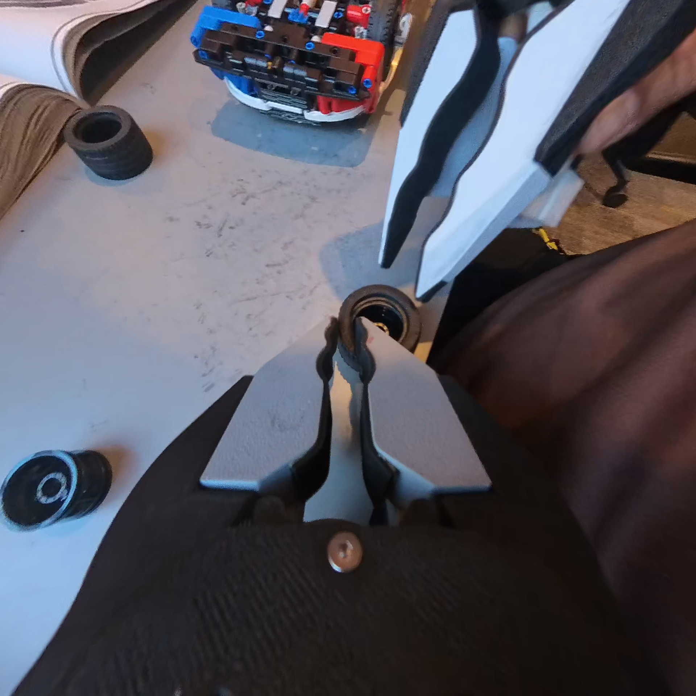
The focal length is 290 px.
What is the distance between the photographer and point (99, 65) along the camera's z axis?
243 millimetres

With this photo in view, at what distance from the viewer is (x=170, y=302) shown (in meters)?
0.173

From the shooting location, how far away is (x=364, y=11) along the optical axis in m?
0.185

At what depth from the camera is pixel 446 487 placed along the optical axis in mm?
64

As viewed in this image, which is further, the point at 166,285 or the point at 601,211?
the point at 601,211

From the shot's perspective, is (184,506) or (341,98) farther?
(341,98)

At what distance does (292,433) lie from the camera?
76 mm

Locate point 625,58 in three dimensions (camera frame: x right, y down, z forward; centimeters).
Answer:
(7.1, -7.4, 7.5)

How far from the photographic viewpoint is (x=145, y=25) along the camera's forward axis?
262 millimetres

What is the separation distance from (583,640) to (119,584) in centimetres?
7.2

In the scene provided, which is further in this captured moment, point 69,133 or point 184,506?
point 69,133

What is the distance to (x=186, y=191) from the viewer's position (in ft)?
0.657

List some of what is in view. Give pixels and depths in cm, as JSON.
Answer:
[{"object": "loose black tyre", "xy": [109, 143], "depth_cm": 18.4}, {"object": "open booklet", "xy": [37, 45], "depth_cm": 20.0}, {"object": "black rubber tyre", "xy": [401, 303], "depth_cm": 14.7}]

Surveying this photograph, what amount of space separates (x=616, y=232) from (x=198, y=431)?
143.5cm

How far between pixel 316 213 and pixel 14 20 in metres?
0.252

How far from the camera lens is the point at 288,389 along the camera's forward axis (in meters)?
0.090

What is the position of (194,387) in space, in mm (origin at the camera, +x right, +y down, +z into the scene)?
(-82, 21, 156)

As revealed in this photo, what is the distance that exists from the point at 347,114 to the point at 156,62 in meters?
0.186
